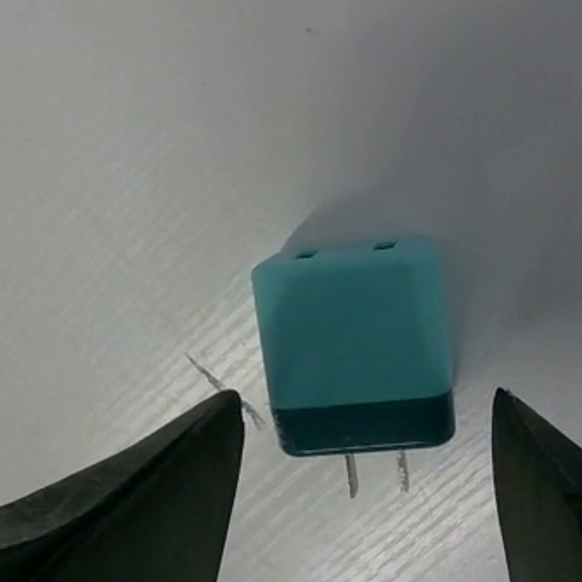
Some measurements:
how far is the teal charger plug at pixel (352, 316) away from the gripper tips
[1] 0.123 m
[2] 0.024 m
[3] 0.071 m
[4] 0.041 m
2
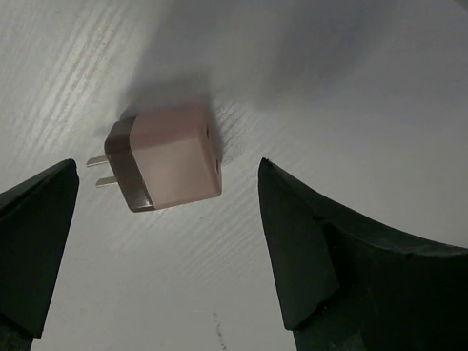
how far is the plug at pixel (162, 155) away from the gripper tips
0.015 m
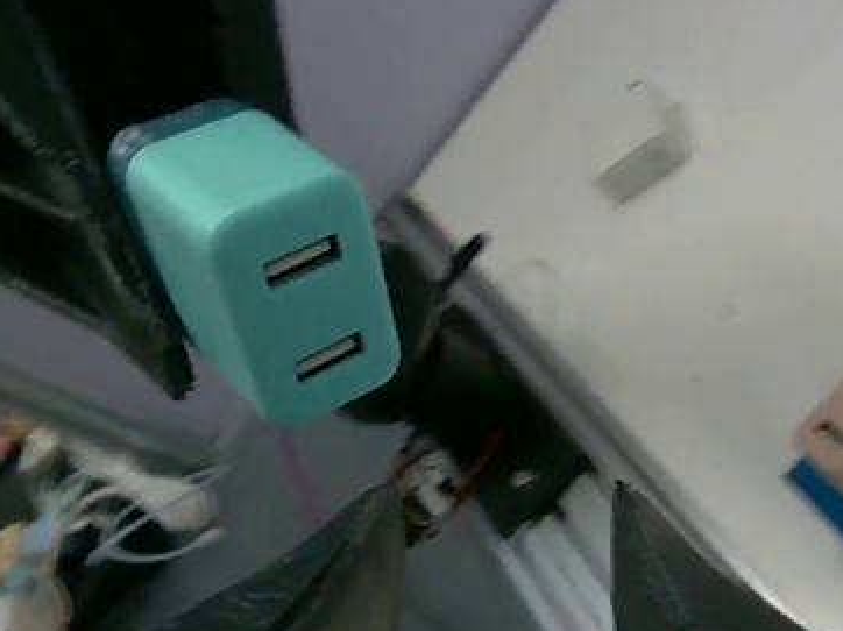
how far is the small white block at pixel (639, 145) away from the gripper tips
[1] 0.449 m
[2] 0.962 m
1
